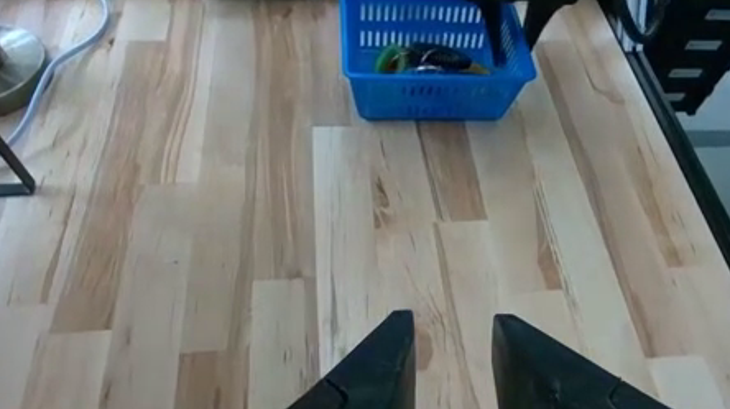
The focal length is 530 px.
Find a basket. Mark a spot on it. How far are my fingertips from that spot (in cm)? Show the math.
Where the fingertips would meet: pixel (453, 345), depth ≈ 11.0 cm
Basket: pixel (392, 17), depth ≈ 48.1 cm
Forward = object depth − fingertip depth = 48.1 − 11.0 = 37.1 cm
Right of the fingertips ≈ -2.1 cm
Down from the fingertips ≈ -23.2 cm
Straight-line distance = √(forward² + right² + down²) = √(37.1² + (-2.1)² + (-23.2)²) = 43.8 cm
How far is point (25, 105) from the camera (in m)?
0.430
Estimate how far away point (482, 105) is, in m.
0.446
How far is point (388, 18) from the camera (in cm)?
48.1
